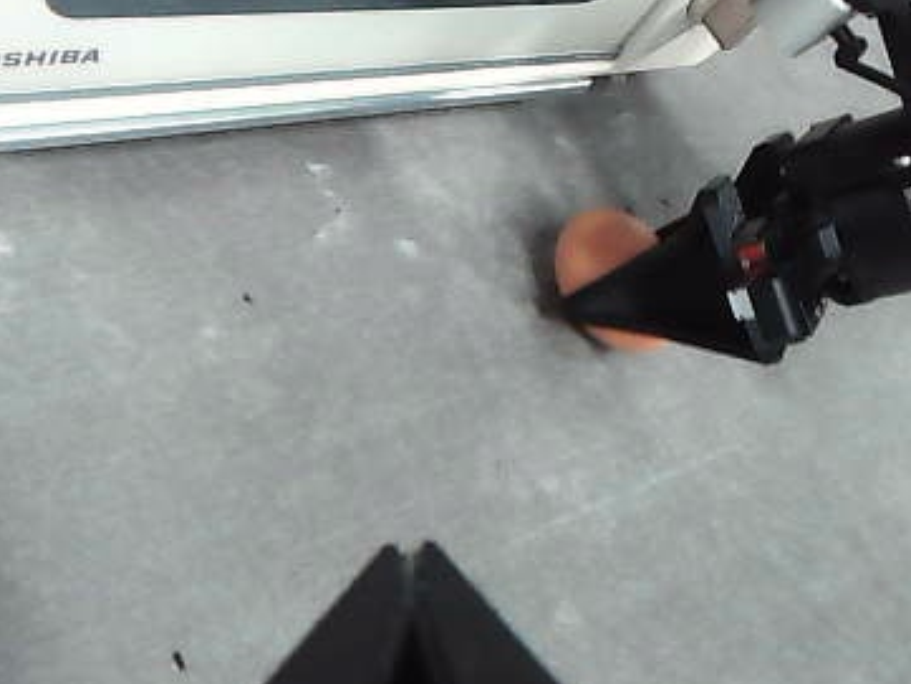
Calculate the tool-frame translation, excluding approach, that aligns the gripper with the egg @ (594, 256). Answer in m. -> right 0.068 m; down 0.067 m
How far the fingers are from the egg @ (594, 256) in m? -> roughly 0.326 m
